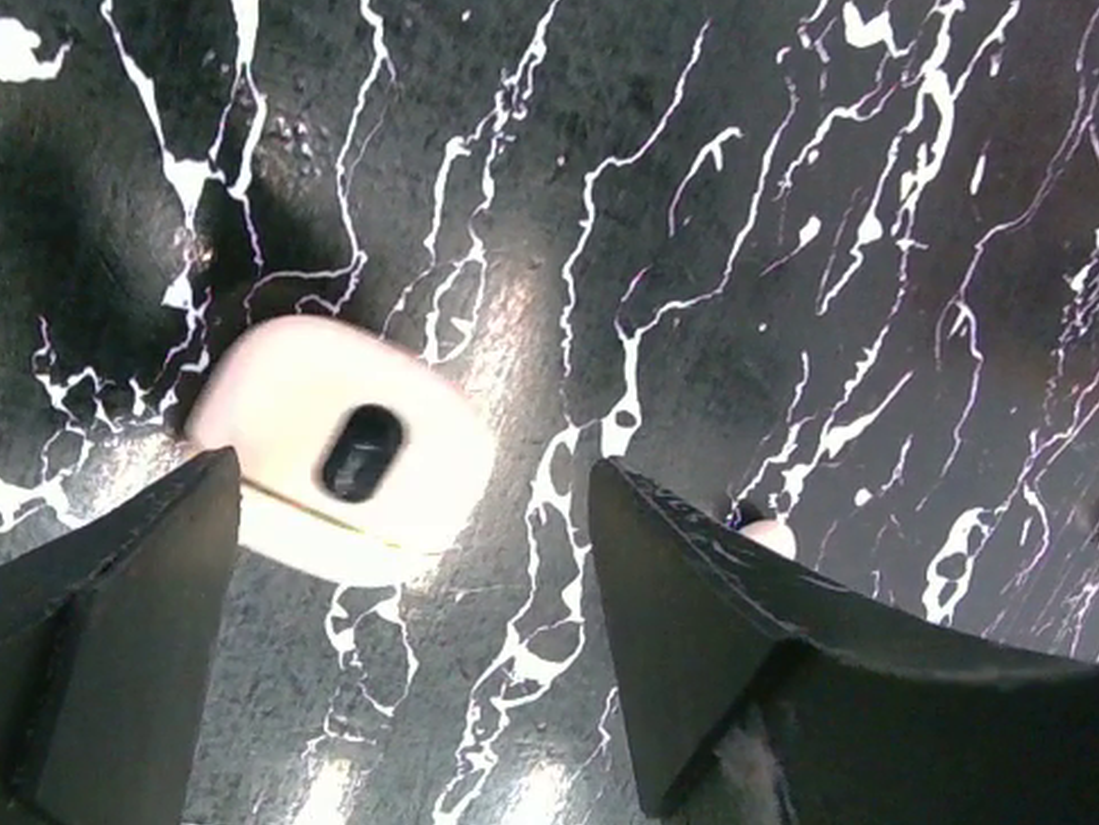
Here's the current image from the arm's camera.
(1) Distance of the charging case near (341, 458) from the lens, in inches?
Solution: 6 inches from the camera.
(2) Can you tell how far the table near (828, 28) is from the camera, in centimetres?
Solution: Somewhere near 20 centimetres.
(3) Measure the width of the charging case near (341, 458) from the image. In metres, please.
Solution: It's about 0.06 metres across.
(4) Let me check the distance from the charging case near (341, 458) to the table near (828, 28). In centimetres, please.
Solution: My estimate is 15 centimetres.
